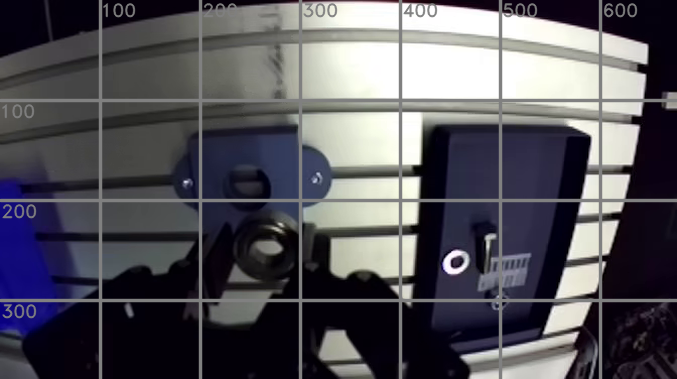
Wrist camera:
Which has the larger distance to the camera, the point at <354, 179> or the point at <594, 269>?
the point at <594, 269>

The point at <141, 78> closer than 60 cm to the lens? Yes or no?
yes

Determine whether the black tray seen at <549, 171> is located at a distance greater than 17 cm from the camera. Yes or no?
yes

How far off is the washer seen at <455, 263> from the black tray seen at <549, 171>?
11.2 cm

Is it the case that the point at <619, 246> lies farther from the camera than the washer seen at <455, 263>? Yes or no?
yes

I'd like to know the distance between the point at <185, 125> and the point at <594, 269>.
41.5 cm

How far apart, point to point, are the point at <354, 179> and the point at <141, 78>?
17.7 cm

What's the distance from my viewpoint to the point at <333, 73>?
25.5 cm

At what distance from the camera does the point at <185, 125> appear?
26.4 cm

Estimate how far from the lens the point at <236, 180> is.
27.0 cm

